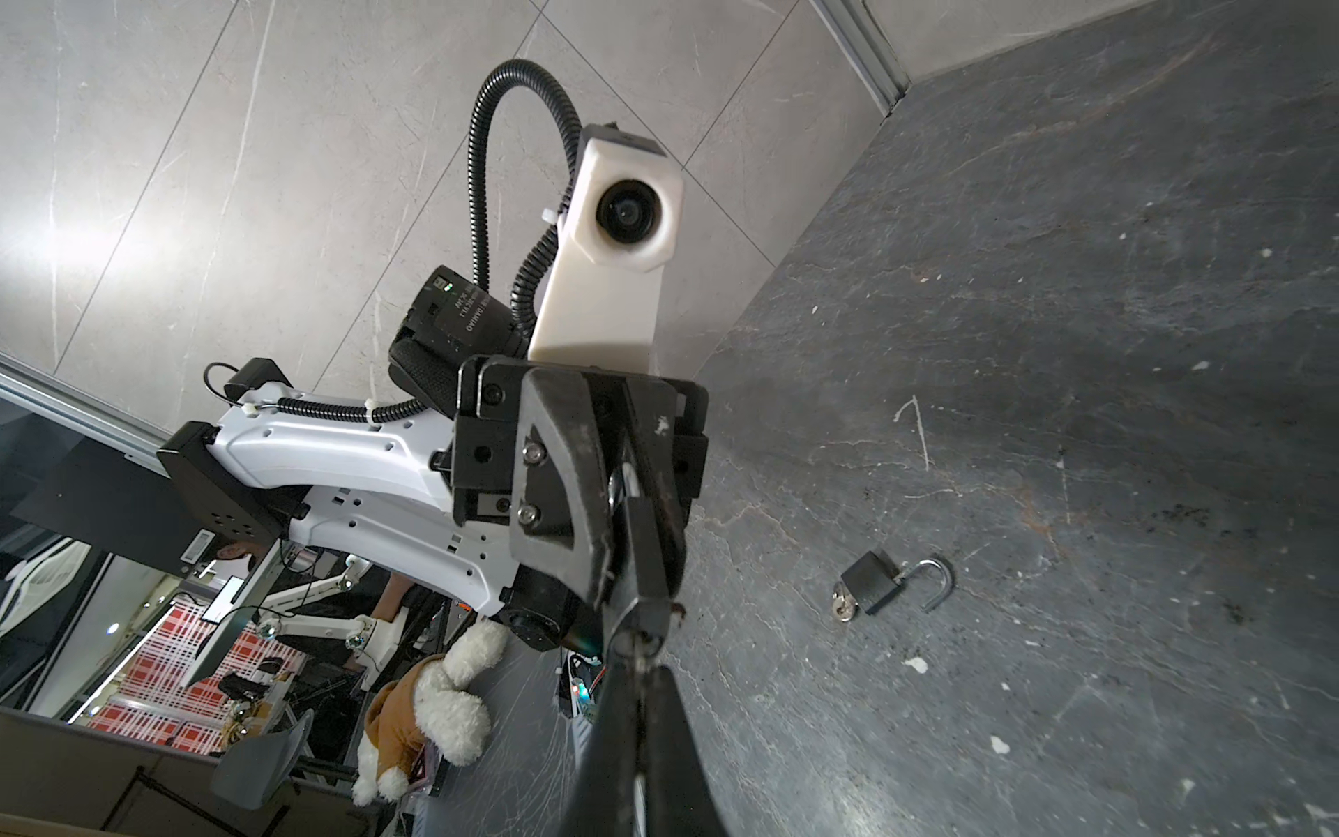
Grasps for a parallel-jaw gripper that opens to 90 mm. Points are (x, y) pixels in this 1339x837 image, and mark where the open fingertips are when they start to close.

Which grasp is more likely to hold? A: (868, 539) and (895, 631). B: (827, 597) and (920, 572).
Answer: A

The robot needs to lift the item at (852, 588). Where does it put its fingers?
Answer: [[875, 541], [905, 616]]

